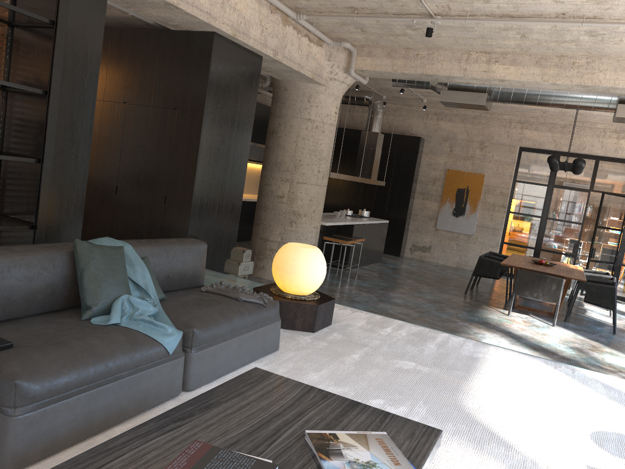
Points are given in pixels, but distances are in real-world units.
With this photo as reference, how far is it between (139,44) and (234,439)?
212 inches

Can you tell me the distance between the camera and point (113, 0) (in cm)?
510

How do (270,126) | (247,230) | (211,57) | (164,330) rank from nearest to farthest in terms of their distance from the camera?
(164,330), (211,57), (270,126), (247,230)

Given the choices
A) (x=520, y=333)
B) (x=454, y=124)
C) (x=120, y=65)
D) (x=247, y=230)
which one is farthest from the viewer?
(x=454, y=124)

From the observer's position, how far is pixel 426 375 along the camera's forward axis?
12.4 ft

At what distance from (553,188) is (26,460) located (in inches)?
501

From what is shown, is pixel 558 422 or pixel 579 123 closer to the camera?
pixel 558 422

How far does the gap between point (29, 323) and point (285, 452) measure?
4.72 ft

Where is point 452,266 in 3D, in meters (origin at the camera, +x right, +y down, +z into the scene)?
(3.47, 0.79, 13.43)

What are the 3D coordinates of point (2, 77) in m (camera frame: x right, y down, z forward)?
(-2.47, -1.25, 4.32)

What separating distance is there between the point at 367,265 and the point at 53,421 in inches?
374

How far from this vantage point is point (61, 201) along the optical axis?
4.31 meters

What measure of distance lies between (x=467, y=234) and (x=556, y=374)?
30.3 feet

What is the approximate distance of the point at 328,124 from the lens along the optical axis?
326 inches

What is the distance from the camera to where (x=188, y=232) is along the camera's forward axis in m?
5.92

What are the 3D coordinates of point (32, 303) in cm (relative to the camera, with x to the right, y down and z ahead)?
(-134, 33, 259)

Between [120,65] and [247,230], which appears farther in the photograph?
[247,230]

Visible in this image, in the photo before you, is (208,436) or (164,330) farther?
(164,330)

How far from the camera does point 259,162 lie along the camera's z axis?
1315cm

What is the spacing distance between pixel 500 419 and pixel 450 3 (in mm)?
4227

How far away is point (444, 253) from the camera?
13.6 meters

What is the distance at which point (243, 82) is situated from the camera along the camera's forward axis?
20.8 feet

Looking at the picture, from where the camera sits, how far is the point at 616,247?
12120 millimetres
